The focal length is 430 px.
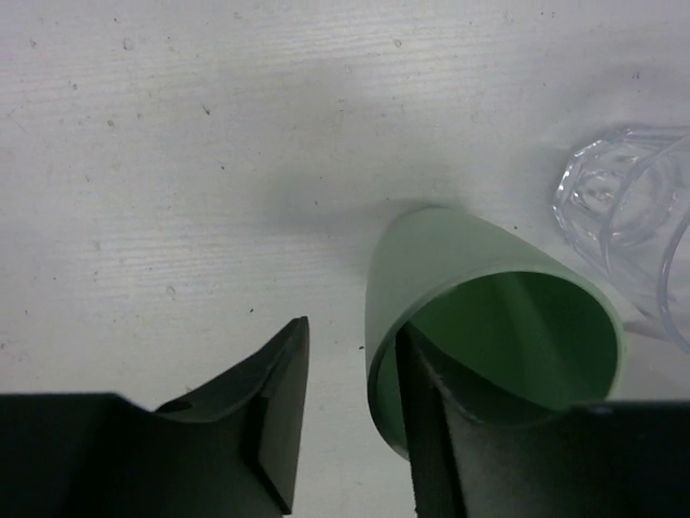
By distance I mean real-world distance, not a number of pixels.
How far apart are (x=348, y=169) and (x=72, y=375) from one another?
0.195 metres

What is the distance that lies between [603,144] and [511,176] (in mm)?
47

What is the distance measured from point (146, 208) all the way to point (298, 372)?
13.5cm

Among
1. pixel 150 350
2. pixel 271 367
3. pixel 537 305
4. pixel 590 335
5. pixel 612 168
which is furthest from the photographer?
pixel 150 350

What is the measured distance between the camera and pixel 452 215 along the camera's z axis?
7.69 inches

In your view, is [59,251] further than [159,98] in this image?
Yes

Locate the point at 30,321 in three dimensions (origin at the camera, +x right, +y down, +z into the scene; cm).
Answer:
(-17.4, 3.0, 22.5)

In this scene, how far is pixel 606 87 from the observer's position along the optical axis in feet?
0.646

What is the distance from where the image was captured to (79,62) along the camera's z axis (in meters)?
0.181

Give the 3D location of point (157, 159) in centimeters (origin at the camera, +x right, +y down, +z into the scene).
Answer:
(-9.2, -5.0, 19.8)

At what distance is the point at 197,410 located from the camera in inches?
2.90

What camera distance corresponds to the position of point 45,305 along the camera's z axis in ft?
0.730

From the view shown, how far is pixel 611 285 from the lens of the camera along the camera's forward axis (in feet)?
0.776

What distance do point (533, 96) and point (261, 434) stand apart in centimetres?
19.0

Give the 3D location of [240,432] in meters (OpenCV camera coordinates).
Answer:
(-0.019, 0.028, 0.071)

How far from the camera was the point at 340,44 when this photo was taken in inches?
7.26

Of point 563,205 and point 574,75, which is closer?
point 574,75

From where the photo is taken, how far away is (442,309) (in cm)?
20.3

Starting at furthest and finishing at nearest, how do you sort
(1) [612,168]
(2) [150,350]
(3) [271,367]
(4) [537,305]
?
(2) [150,350]
(1) [612,168]
(4) [537,305]
(3) [271,367]

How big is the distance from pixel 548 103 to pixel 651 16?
0.055m

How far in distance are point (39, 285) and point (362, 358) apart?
177 mm

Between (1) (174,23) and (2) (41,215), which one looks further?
(2) (41,215)

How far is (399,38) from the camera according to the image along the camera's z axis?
0.606 feet
